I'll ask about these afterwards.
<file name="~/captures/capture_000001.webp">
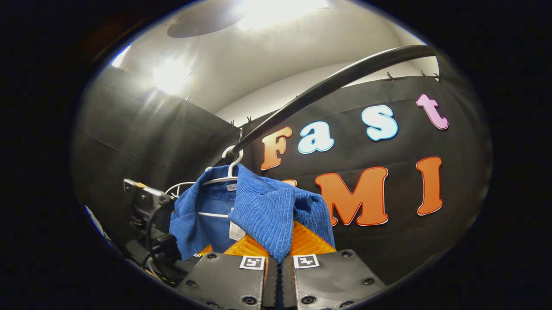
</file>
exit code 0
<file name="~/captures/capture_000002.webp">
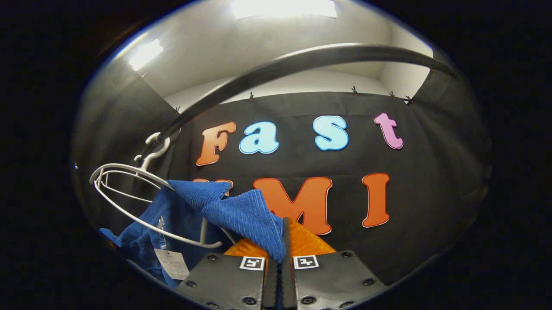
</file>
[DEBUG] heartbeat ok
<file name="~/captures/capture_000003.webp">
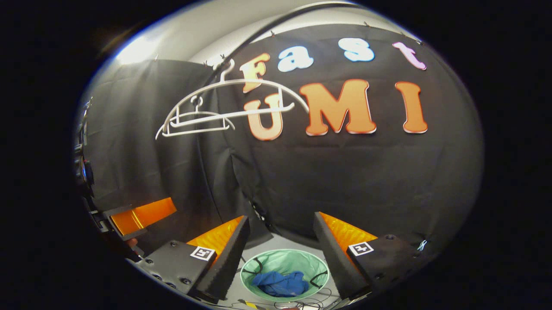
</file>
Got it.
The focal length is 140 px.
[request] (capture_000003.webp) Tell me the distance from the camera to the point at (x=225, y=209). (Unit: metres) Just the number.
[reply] 1.06
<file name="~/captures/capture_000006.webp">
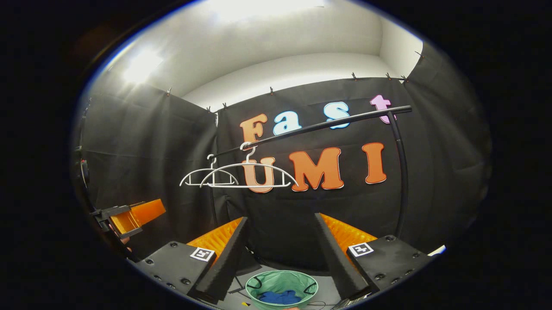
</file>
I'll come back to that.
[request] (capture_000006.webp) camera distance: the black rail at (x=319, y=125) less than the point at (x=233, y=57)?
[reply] Yes
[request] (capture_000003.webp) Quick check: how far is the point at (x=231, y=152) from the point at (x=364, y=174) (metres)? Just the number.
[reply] 1.01
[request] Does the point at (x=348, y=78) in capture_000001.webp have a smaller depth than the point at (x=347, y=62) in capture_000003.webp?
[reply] Yes
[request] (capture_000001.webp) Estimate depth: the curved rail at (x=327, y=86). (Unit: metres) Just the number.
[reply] 0.11
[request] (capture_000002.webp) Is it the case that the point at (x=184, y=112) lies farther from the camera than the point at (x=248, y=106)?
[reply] No
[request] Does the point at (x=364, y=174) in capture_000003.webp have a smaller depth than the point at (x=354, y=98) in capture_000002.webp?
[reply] Yes
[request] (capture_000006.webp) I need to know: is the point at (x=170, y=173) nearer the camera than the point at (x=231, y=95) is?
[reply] Yes
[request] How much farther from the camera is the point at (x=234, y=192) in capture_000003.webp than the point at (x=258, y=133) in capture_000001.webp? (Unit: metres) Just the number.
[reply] 0.93
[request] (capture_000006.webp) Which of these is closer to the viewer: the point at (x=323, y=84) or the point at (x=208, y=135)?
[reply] point at (x=323, y=84)
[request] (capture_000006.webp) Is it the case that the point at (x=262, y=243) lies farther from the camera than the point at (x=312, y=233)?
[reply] Yes
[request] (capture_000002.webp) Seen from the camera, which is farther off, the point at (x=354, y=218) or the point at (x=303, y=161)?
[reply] point at (x=303, y=161)
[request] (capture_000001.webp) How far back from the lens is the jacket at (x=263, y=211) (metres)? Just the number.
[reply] 0.11
